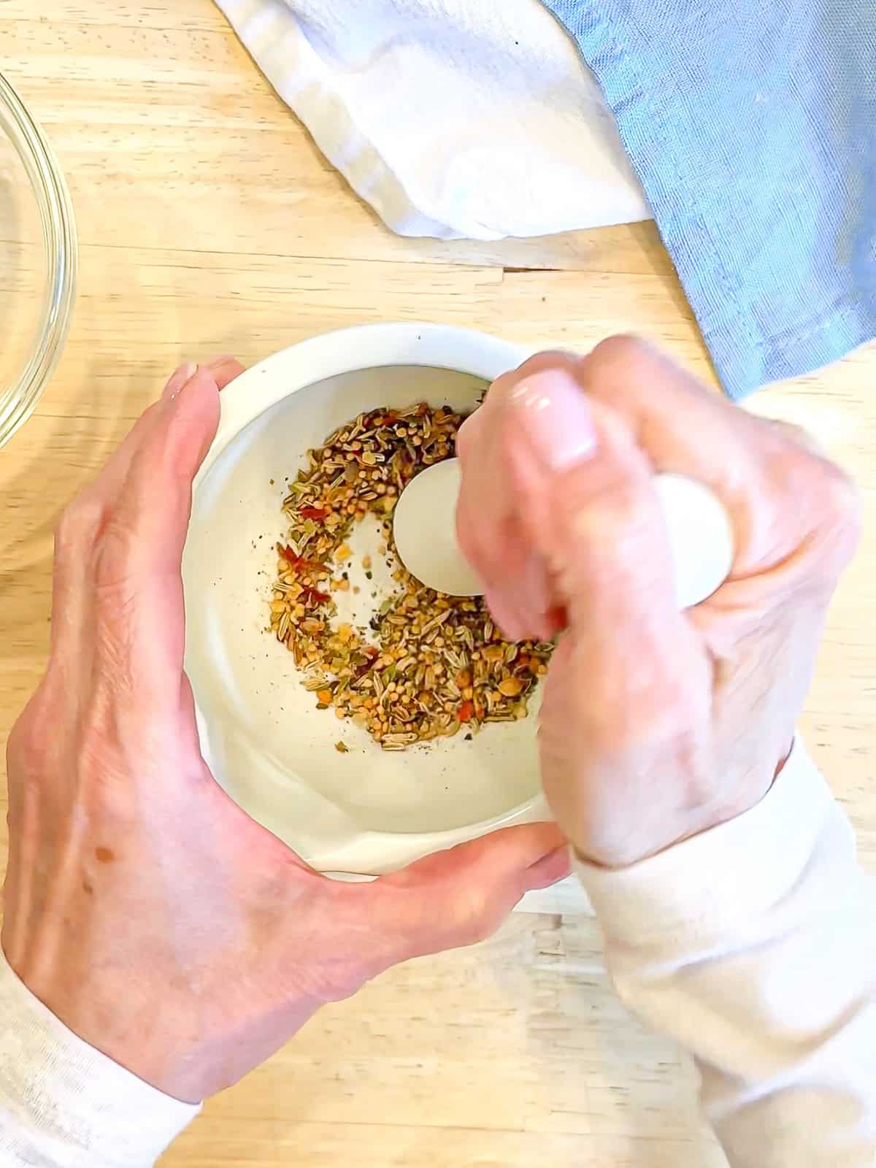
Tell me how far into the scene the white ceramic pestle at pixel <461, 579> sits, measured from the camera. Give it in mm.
411 mm
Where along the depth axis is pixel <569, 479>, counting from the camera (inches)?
11 in
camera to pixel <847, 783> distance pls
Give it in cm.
44 cm
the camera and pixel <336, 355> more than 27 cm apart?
Yep
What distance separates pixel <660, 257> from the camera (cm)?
45 cm
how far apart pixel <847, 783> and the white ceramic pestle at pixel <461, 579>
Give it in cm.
13 cm
